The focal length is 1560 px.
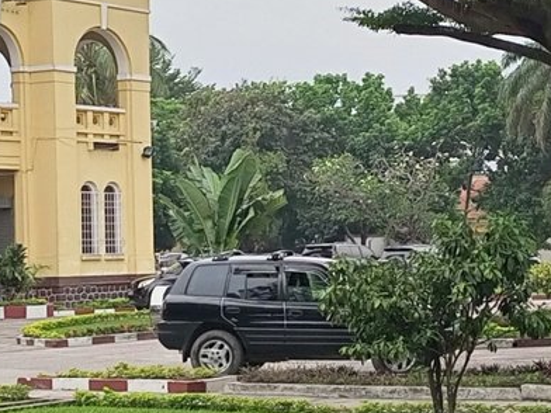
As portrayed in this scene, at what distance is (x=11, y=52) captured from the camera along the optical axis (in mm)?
38946

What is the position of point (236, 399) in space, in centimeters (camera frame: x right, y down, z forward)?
(-36, 183, 1476)

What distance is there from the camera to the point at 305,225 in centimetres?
6163

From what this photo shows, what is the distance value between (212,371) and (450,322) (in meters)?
7.61

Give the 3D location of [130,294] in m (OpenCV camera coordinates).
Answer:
(-3.64, 2.22, 39.66)

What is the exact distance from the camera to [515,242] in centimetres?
1044

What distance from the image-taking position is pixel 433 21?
15.6m

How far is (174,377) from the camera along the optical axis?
17.2m

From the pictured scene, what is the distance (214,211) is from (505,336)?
1356cm

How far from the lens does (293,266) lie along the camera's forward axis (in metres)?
18.6

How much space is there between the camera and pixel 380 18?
15.4 meters

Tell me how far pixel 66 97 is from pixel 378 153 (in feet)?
91.3

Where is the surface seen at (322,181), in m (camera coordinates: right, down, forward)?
(1.83, -0.93, 59.61)

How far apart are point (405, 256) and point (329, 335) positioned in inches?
271

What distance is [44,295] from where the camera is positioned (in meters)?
37.8

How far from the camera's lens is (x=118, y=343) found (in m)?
26.1
